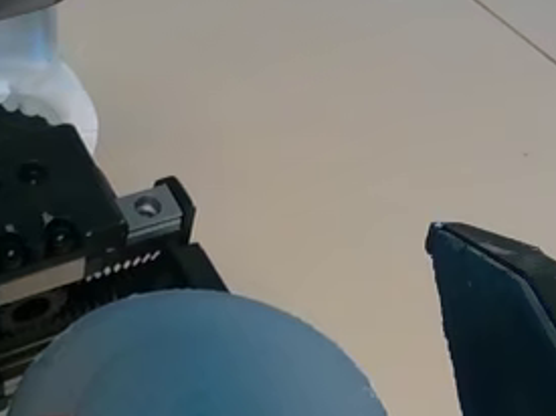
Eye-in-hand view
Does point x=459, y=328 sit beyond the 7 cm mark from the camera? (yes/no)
yes
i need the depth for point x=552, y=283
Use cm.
Around 10.5 cm.
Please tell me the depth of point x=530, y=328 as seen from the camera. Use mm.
101 mm from the camera.
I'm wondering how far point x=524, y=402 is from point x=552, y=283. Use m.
It comes to 0.015 m.
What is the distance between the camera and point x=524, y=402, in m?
Roughly 0.101 m from the viewpoint.
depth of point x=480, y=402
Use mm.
Roughly 113 mm from the viewpoint.
